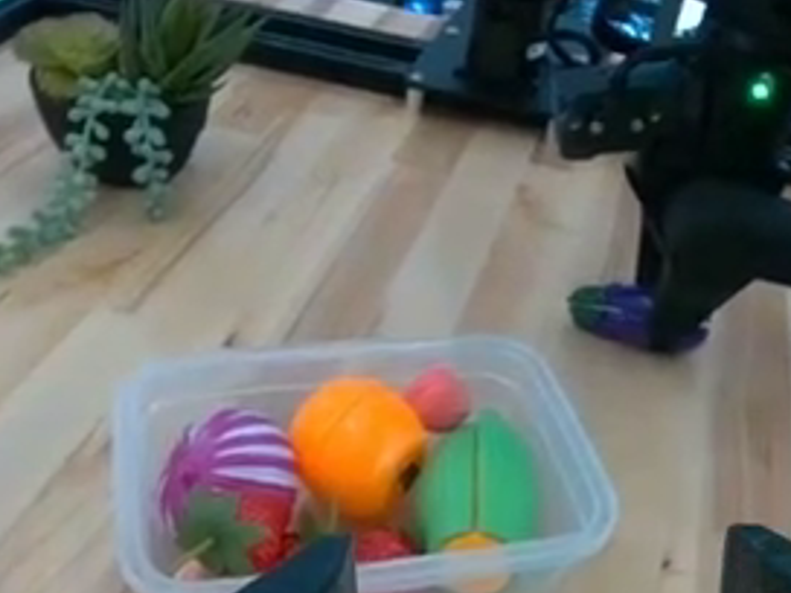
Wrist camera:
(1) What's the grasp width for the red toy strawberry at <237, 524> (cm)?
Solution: ~2.6 centimeters
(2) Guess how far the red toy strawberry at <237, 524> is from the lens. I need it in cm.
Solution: ~31.2 centimeters
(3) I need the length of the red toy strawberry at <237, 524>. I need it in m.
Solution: ~0.037 meters
